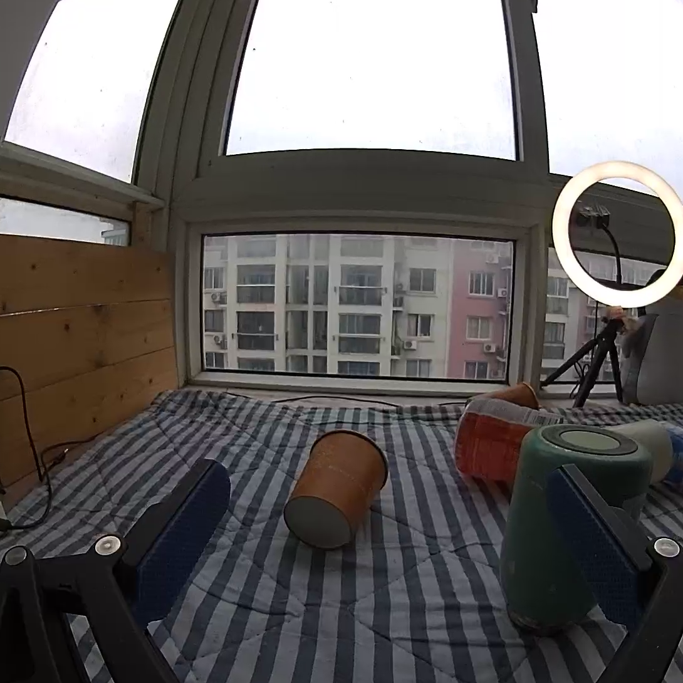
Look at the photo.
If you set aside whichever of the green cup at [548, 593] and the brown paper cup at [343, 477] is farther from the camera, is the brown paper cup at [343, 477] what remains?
No

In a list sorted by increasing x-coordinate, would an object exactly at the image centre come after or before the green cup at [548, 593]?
Before

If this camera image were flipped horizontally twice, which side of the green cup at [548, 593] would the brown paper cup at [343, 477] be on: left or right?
Left

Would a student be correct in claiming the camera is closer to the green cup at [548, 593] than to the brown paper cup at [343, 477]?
Yes

